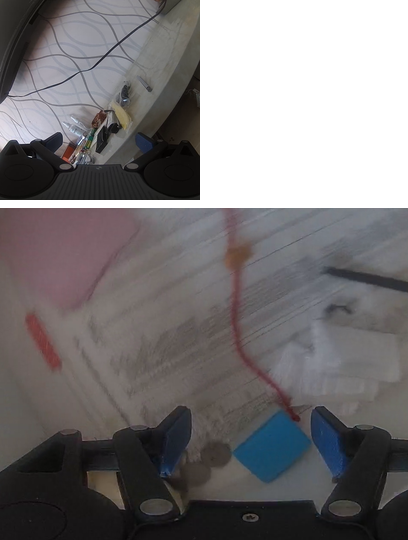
Q1. What's the as-the-crow-flies distance from point (346, 456) to the blue square tile at (271, 451)? Tell me briefly.
A1. Around 9.5 centimetres, point to point.

Q2. Estimate the distance between the camera and the blue square tile at (271, 451). Tell me briefly.
A2. Looks like 19.2 centimetres.

Q3. Please report the distance between the lens and point (303, 224). Answer in a sentence.
A3. It's roughly 16.4 centimetres from the lens.

